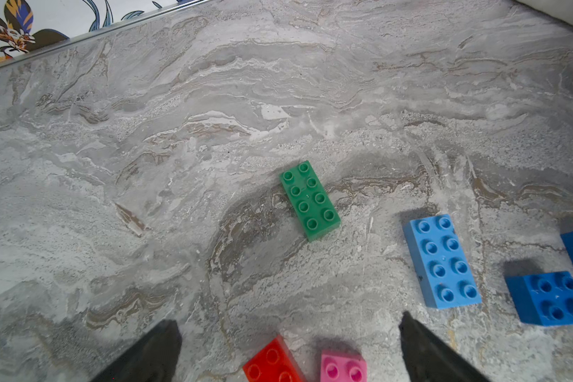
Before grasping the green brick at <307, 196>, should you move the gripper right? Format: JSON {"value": true}
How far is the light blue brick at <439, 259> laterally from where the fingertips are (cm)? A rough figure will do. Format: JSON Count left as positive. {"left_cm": -12}
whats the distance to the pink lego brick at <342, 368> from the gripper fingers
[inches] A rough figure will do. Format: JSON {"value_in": 4}
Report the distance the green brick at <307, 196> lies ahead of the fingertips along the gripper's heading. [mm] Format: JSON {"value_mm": 130}
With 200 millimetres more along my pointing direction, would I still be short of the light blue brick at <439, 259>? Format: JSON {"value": false}
